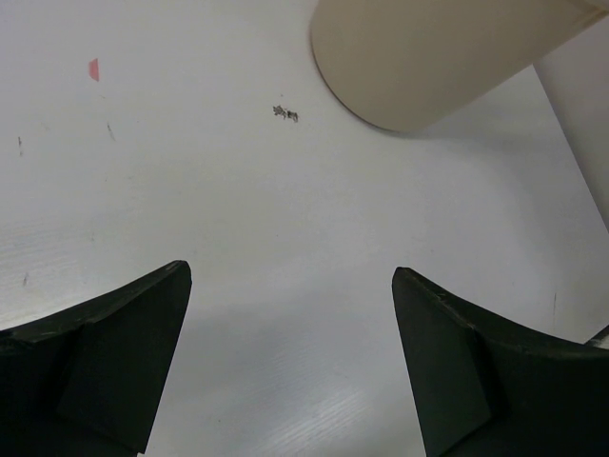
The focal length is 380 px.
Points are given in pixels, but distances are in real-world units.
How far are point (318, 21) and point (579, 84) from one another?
1.696ft

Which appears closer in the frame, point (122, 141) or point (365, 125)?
point (122, 141)

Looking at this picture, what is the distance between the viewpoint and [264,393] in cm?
30.8

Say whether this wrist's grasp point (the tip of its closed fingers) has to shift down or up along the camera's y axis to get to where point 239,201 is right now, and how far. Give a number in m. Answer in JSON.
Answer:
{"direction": "up", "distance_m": 0.045}

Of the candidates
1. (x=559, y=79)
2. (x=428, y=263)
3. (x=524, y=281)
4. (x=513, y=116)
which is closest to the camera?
(x=428, y=263)

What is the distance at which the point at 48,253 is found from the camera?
267mm

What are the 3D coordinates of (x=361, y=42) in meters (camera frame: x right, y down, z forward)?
(0.055, -0.184, 0.360)

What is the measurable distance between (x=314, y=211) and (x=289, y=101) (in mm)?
126

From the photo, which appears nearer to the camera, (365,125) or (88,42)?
(88,42)

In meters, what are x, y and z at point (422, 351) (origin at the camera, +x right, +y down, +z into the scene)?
(0.036, 0.036, 0.113)

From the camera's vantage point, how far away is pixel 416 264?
0.422 meters

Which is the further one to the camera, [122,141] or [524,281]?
[524,281]

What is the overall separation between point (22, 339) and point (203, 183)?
0.273 meters

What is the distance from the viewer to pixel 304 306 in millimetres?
346

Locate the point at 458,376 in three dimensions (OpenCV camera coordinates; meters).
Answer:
(0.036, 0.034, 0.088)

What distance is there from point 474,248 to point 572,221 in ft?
0.824

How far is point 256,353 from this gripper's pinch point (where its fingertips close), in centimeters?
19.0

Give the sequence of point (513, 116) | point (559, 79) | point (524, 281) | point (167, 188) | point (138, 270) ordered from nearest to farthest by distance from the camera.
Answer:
point (138, 270) < point (167, 188) < point (524, 281) < point (513, 116) < point (559, 79)

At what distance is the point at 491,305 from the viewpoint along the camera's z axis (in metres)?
0.460

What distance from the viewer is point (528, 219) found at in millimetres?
544

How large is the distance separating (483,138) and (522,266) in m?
0.193

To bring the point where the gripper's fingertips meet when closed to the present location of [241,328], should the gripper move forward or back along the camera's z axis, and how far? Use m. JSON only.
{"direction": "forward", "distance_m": 0.165}

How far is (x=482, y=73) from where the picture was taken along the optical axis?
0.339 meters

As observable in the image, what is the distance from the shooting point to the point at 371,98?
396 millimetres

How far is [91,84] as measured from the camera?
314 mm

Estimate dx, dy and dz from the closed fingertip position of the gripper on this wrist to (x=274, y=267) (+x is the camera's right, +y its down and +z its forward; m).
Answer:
(-0.021, 0.015, 0.194)

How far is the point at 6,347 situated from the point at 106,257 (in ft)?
0.788
